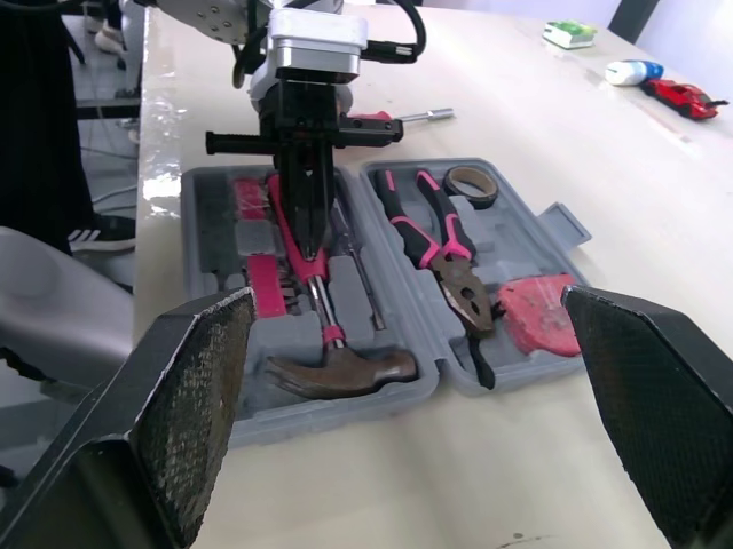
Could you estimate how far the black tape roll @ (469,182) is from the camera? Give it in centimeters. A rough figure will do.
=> approx. 36 cm
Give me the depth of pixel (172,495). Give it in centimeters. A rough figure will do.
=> approx. 6 cm
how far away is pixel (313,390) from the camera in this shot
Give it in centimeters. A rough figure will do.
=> approx. 22 cm
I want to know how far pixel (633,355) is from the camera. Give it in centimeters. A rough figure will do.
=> approx. 7 cm
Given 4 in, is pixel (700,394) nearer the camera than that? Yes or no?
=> yes
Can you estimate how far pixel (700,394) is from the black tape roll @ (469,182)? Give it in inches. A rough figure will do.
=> approx. 12 in
